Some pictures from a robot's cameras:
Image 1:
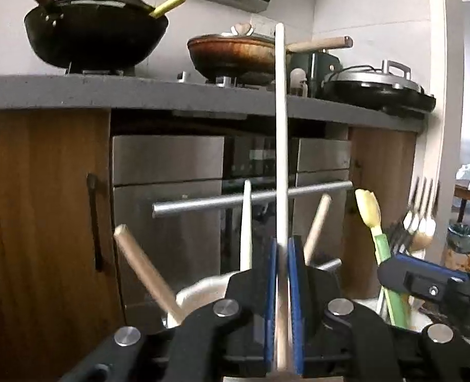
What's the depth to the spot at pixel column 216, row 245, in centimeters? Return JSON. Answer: {"result_cm": 59.5}
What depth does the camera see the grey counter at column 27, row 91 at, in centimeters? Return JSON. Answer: {"result_cm": 32.9}
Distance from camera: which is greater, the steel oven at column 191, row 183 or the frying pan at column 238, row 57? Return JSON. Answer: {"result": "frying pan"}
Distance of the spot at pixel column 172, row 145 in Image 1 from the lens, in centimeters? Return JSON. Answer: {"result_cm": 50.2}
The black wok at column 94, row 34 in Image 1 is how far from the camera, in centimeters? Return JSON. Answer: {"result_cm": 52.7}
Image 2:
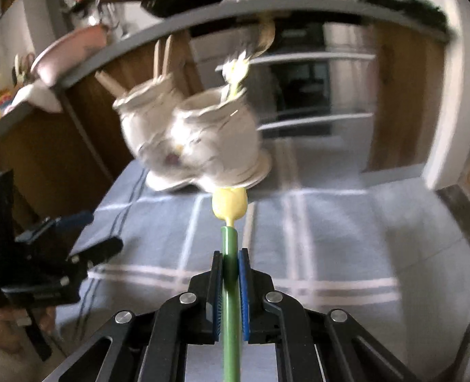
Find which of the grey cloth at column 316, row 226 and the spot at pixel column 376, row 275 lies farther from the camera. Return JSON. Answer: {"result": "grey cloth at column 316, row 226"}
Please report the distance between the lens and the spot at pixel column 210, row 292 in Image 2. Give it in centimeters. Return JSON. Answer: {"result_cm": 8.0}
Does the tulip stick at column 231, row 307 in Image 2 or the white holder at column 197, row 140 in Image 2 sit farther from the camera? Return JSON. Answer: {"result": "white holder"}
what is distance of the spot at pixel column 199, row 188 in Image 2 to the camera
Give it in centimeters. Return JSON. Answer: {"result_cm": 29.2}
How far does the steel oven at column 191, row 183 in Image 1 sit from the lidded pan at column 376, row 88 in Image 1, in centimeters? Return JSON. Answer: {"result_cm": 61.0}
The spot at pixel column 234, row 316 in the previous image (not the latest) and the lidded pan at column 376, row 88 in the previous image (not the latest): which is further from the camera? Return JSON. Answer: {"result": "lidded pan at column 376, row 88 in the previous image (not the latest)"}
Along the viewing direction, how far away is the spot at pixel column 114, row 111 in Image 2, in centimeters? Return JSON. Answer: {"result_cm": 58.2}
